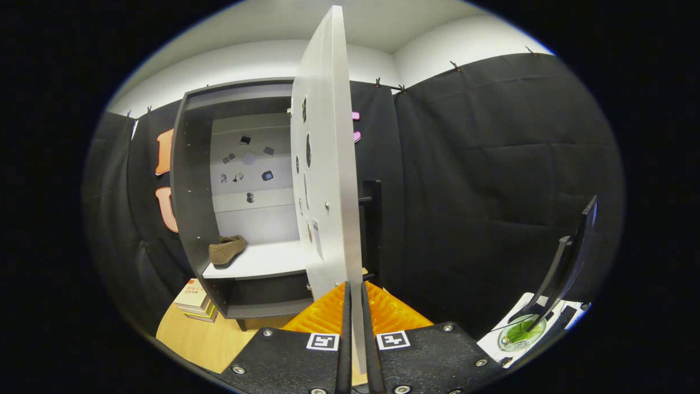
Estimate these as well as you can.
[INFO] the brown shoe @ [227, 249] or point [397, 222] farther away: Point [397, 222]
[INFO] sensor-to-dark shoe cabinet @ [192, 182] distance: 17 inches
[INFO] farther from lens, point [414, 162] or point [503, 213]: Point [414, 162]
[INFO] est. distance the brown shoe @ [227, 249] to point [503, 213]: 43 inches
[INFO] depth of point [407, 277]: 48 inches
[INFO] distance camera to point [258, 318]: 17 inches
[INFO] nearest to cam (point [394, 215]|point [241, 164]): Point [241, 164]
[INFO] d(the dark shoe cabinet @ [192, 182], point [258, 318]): 21 inches
